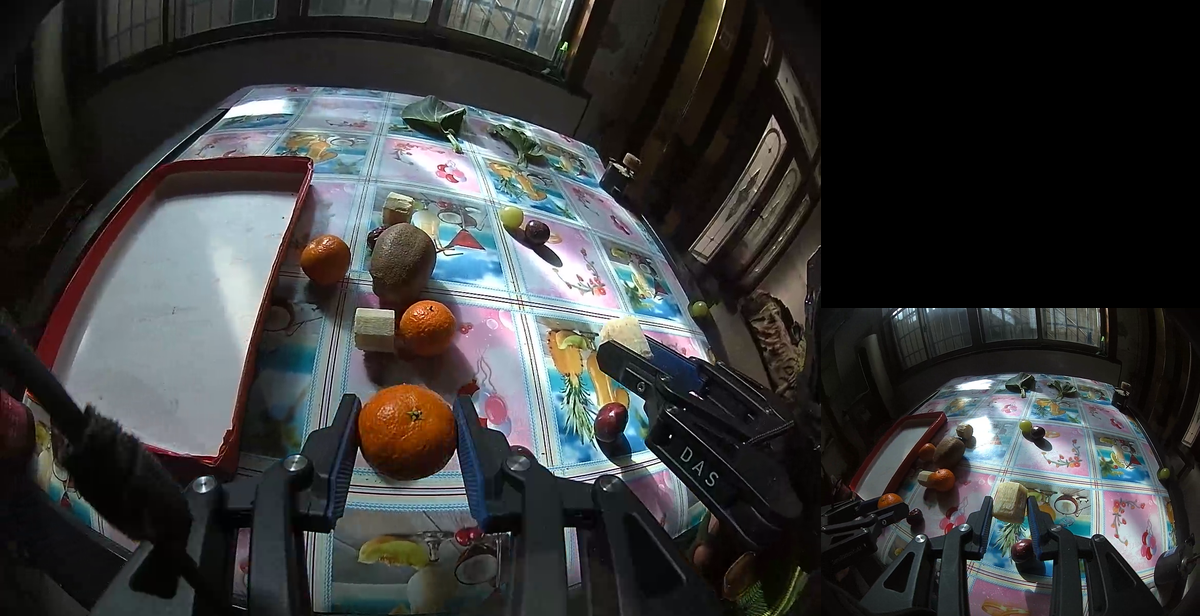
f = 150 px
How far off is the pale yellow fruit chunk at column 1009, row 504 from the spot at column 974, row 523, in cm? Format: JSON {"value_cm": 3.2}
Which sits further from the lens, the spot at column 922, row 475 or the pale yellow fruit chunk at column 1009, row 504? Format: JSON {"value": "spot at column 922, row 475"}
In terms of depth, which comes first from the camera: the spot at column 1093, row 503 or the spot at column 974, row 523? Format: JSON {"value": "spot at column 974, row 523"}
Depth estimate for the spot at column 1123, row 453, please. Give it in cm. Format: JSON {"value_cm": 22.0}
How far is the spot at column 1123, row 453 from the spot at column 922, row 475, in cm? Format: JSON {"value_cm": 36.2}
